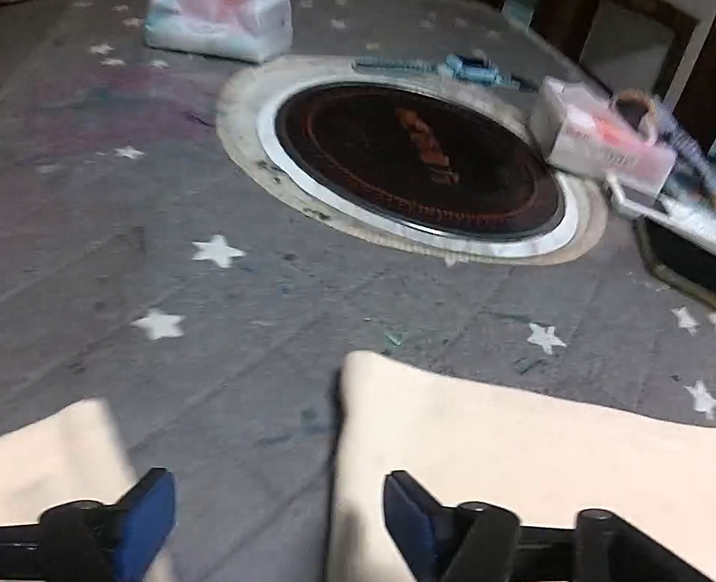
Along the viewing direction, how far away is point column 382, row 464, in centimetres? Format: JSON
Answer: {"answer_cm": 20.9}
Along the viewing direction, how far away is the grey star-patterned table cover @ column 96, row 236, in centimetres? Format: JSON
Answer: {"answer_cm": 27.4}
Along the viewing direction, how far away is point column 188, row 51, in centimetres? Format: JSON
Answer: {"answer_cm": 47.3}
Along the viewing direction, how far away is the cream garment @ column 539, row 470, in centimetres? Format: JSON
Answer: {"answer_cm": 22.5}
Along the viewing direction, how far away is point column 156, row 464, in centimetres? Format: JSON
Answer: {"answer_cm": 19.2}
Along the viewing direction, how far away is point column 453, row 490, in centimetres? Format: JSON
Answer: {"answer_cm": 20.9}
